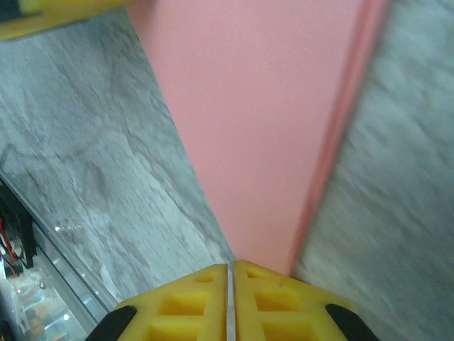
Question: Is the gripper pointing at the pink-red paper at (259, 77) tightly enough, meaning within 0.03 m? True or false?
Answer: False

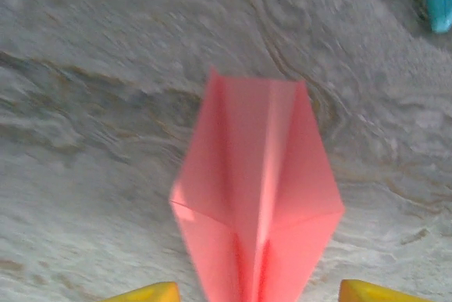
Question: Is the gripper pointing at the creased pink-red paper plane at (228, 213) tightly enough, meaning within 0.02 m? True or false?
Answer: False

